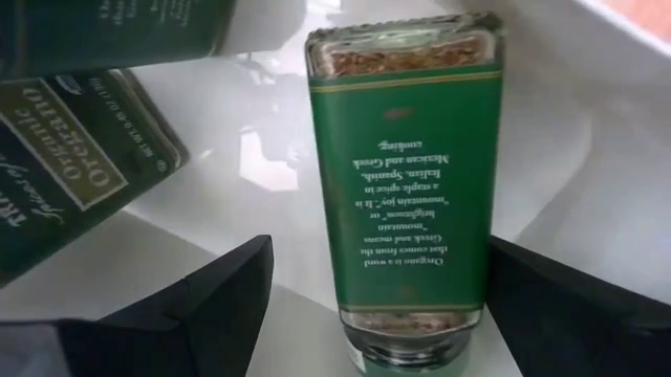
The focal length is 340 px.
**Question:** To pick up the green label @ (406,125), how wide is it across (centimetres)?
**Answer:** ~3.7 cm

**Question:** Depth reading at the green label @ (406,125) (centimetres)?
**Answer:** ~6.8 cm

